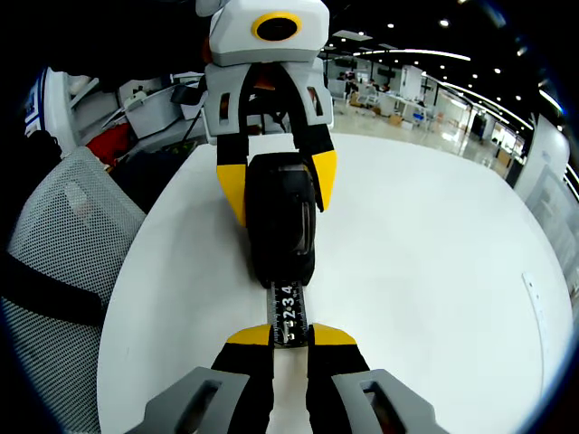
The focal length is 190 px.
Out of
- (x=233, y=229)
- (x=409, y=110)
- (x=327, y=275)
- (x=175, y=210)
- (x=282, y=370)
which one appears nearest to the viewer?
(x=282, y=370)

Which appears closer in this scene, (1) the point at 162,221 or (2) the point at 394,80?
(1) the point at 162,221

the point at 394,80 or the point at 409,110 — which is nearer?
the point at 409,110

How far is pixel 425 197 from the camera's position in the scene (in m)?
0.236

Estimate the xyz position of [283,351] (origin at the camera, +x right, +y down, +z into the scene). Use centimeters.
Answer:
(-0.6, 8.4, 11.5)

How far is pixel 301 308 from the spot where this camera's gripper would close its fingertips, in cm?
0.7

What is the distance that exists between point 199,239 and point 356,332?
0.174 meters

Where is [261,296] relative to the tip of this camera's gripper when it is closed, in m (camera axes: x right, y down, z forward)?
(-0.029, -0.009, 0.020)

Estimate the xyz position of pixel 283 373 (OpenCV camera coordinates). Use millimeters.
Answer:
(-6, 97, 103)

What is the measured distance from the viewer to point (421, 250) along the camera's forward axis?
0.171 m

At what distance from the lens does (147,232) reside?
0.196 meters

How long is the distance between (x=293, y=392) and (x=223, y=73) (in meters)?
0.226

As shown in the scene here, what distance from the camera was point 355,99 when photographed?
3.512 m

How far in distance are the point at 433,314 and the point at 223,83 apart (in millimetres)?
250

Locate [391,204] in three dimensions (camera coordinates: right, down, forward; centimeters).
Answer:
(12.6, -3.3, 22.1)

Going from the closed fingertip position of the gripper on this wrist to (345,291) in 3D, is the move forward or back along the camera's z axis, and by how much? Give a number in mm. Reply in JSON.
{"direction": "forward", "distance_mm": 20}

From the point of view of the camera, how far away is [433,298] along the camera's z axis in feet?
0.435

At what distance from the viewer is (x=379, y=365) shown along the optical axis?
0.334 ft

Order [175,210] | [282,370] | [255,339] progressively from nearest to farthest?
[255,339]
[282,370]
[175,210]

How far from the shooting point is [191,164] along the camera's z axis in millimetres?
323

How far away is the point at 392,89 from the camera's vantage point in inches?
139.63

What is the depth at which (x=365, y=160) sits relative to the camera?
0.312m

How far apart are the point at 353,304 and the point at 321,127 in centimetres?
13.9

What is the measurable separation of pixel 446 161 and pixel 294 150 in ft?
1.340

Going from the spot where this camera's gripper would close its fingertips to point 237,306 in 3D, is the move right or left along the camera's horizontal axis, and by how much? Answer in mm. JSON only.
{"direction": "left", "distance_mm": 47}

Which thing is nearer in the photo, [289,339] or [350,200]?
[289,339]

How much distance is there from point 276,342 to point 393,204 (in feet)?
0.684
